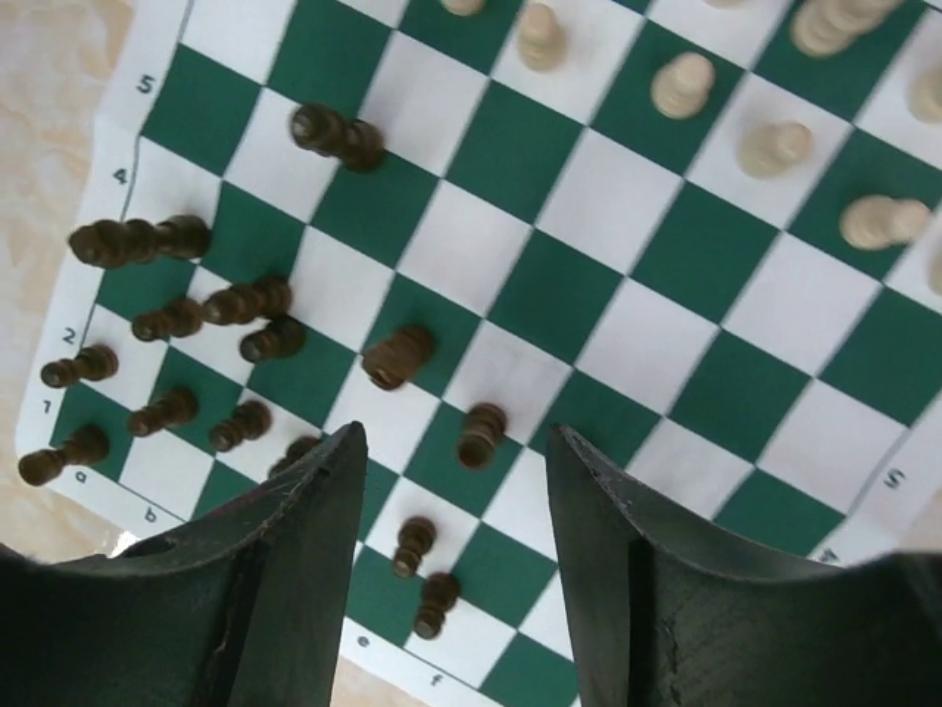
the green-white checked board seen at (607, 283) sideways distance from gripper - Right 2.0 inches.
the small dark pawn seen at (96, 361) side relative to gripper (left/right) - Left.
